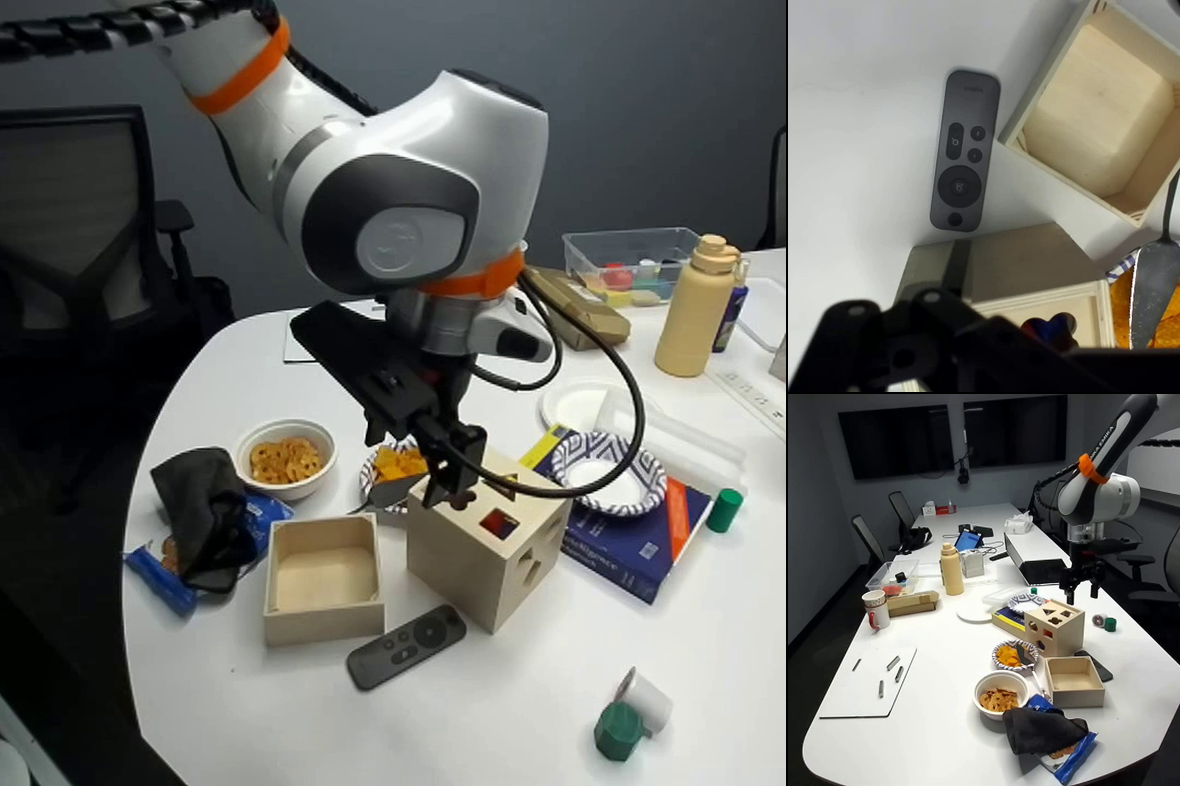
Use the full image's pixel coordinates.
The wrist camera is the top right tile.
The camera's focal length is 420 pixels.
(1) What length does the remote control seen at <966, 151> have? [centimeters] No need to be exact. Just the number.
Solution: 14
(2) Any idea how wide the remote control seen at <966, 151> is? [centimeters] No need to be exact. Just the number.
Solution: 5
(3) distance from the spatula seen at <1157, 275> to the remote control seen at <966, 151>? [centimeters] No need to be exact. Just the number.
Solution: 20
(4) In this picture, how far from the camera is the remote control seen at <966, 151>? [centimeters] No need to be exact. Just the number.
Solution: 37
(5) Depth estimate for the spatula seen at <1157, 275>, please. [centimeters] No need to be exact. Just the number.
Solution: 38
